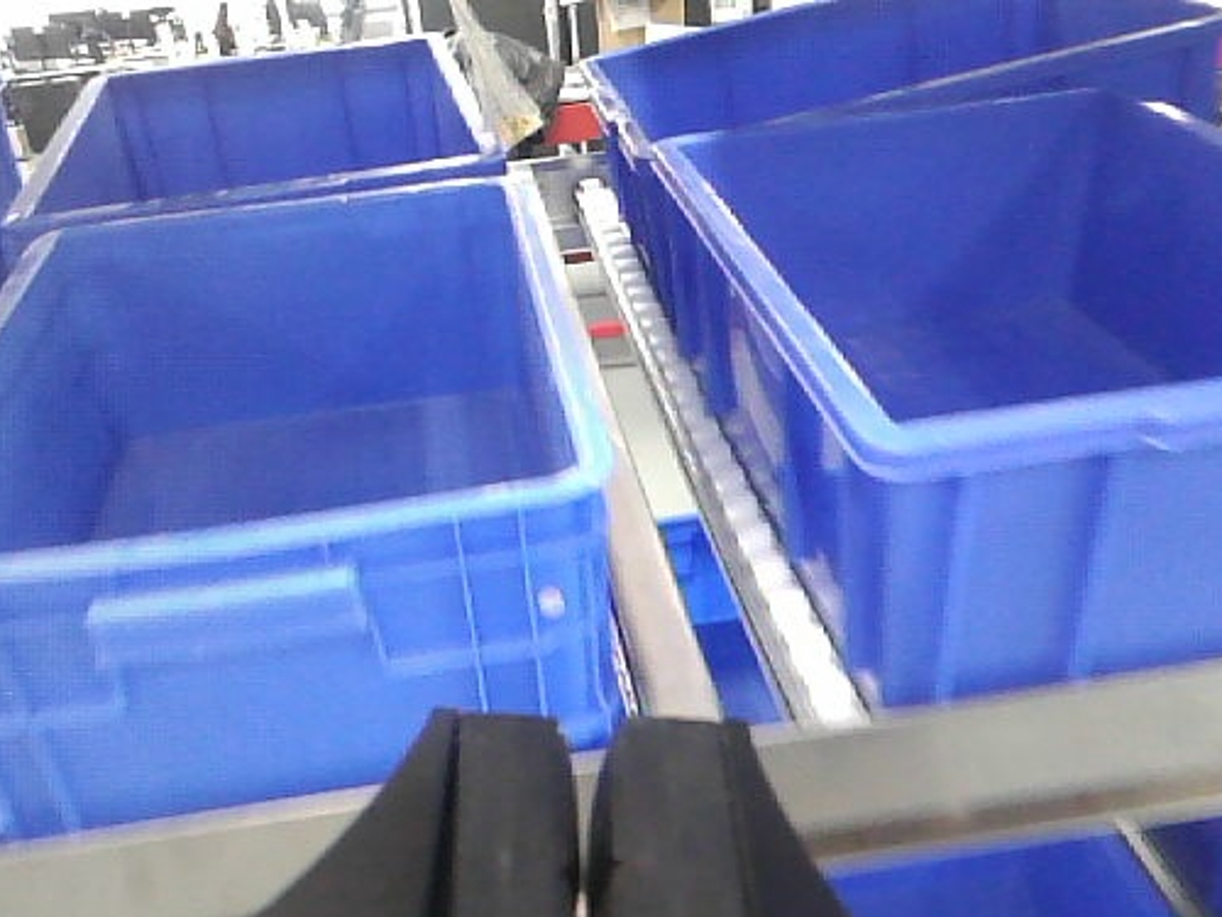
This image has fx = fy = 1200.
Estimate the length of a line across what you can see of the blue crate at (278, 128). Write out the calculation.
Physical span ≈ 34.3 cm
Edge pixels: (37, 168), (473, 96)
Span in pixels = √((473 - 37)² + (168 - 96)²) = 442 px
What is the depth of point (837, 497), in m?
0.57
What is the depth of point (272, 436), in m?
0.86
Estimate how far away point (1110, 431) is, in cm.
48.6
